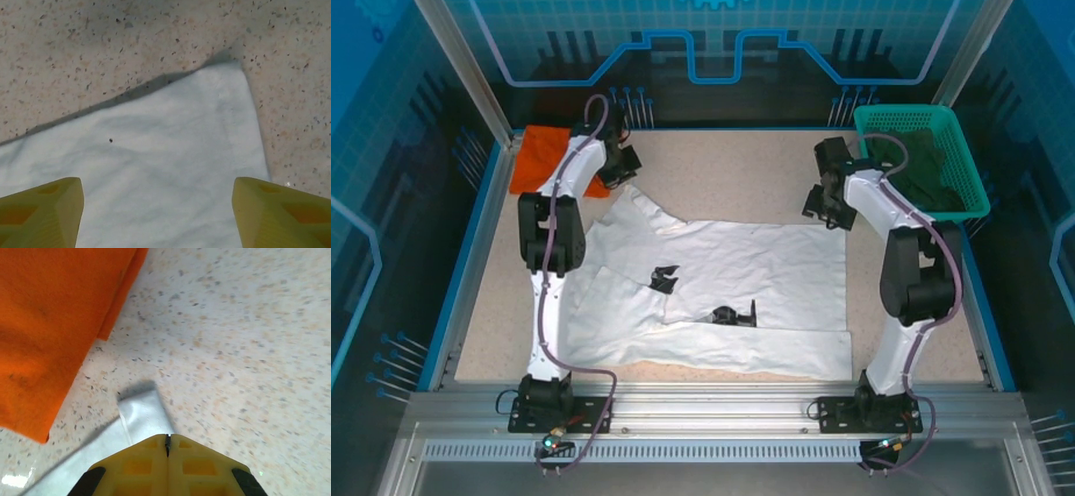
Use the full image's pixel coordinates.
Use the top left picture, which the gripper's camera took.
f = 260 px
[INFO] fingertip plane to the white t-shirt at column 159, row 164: 6 cm
